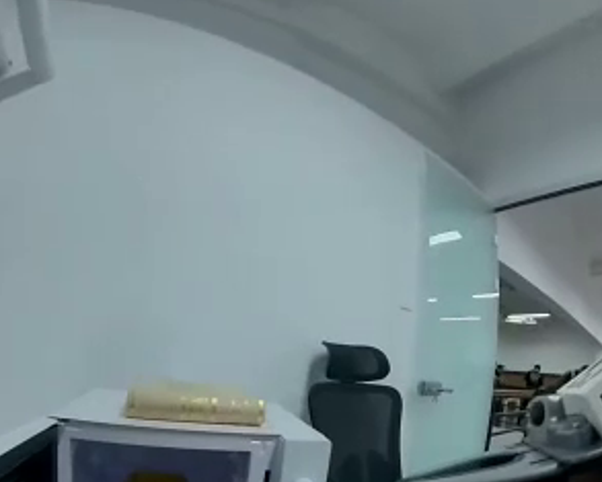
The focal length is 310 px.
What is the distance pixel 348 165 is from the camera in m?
1.64

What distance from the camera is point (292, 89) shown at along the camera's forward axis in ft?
5.24

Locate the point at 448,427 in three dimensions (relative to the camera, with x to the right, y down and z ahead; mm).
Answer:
(912, 1040, 1517)

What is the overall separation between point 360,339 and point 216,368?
2.276 ft

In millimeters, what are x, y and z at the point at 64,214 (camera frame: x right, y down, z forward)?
(-757, -133, 884)

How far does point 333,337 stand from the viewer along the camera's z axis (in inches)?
51.18

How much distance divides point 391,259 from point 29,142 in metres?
1.63

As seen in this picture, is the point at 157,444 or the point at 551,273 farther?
the point at 551,273

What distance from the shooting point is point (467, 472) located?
0.16 meters

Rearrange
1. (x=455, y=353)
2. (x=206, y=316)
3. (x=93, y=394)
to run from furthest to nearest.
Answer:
(x=455, y=353) → (x=206, y=316) → (x=93, y=394)

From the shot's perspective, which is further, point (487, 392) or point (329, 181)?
point (487, 392)

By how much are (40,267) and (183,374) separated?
1.937ft

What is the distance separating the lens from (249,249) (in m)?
1.20

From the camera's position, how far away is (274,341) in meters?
1.15

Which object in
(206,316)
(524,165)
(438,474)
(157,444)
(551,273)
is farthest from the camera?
(551,273)

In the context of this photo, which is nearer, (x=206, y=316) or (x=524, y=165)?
(x=206, y=316)

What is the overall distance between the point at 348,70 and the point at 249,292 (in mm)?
1745

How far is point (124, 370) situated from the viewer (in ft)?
2.73

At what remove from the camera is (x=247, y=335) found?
1.10 m

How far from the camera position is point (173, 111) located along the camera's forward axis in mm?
1210

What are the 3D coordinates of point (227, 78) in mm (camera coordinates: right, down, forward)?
(-316, -750, 1404)

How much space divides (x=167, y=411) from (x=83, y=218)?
0.81 meters

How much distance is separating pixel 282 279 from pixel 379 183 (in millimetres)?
835
